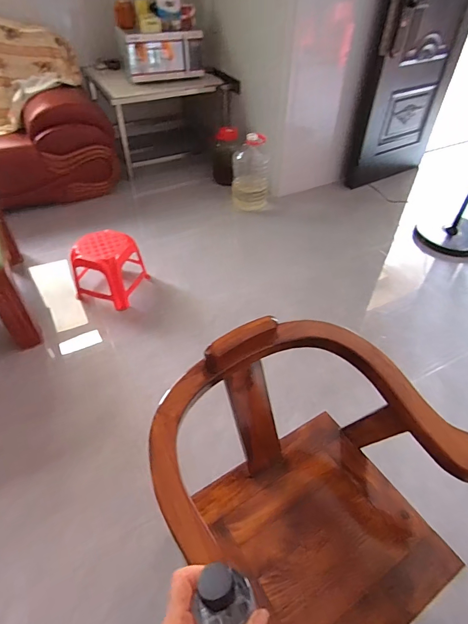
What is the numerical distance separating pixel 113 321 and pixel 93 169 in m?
1.199

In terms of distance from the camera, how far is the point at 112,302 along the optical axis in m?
1.818

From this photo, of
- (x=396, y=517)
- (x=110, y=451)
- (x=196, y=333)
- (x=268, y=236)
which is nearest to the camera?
(x=396, y=517)

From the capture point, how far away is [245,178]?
2249 millimetres

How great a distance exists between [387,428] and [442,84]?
2340mm

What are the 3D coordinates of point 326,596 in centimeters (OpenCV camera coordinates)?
(19.0, 58.0, 77.7)

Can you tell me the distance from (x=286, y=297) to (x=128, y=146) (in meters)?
1.577

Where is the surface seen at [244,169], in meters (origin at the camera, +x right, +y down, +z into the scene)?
(0.063, -0.832, 2.226)

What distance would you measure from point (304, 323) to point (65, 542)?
1033 mm

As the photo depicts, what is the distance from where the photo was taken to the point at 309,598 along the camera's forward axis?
765 mm

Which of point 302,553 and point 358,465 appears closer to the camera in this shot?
point 302,553

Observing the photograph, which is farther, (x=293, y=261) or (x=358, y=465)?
(x=293, y=261)

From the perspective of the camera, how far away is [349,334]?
83.3 centimetres

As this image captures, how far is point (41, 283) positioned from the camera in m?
2.298

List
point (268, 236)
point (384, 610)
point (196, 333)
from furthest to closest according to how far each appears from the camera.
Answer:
point (268, 236) → point (196, 333) → point (384, 610)

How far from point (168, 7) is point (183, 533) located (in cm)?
280.8

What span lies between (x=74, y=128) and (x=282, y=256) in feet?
4.776

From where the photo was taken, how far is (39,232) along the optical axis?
7.598 ft

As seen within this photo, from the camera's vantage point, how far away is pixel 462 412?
1600 mm

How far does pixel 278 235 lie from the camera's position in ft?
6.233

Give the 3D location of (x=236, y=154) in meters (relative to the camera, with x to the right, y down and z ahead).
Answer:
(0.015, -0.912, 2.208)

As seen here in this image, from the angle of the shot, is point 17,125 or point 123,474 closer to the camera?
point 123,474

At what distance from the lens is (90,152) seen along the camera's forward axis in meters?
2.345
